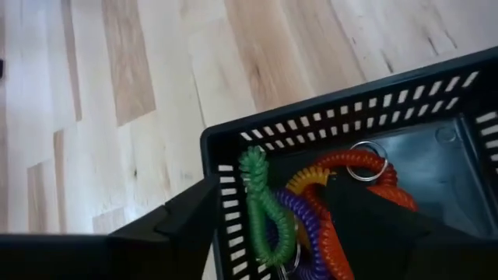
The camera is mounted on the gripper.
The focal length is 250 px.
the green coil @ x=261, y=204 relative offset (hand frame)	Left 0.4 centimetres, then down 2.9 centimetres, then forward 2.7 centimetres.
